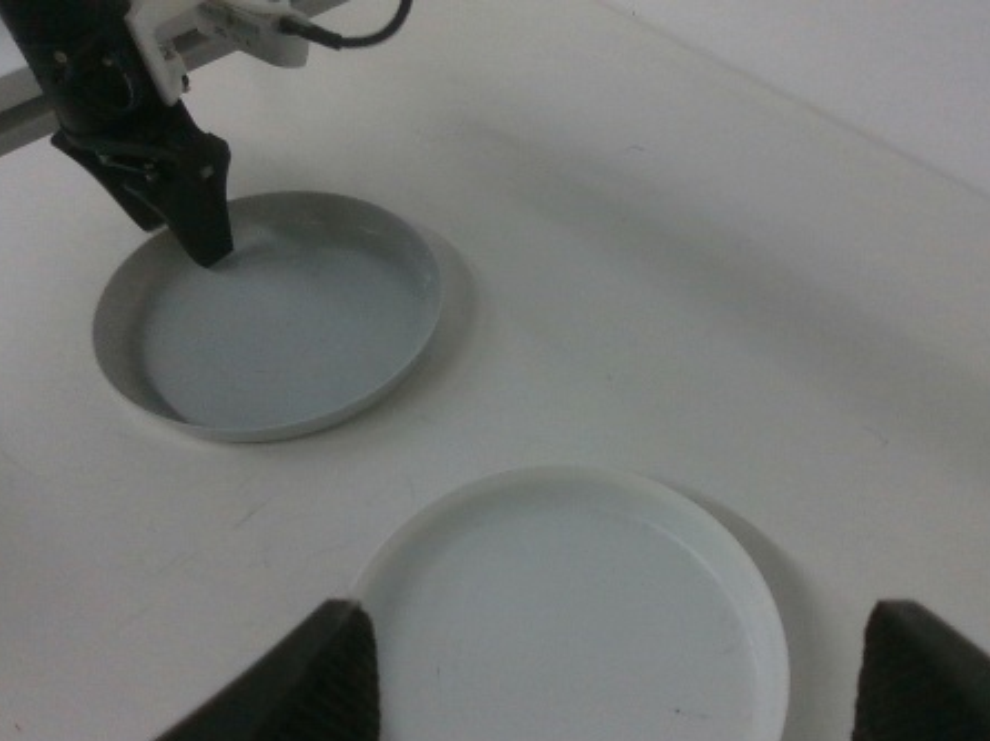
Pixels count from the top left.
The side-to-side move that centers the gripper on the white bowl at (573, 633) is 0.007 meters to the left.
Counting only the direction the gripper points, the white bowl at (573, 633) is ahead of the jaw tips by 0.273 meters.
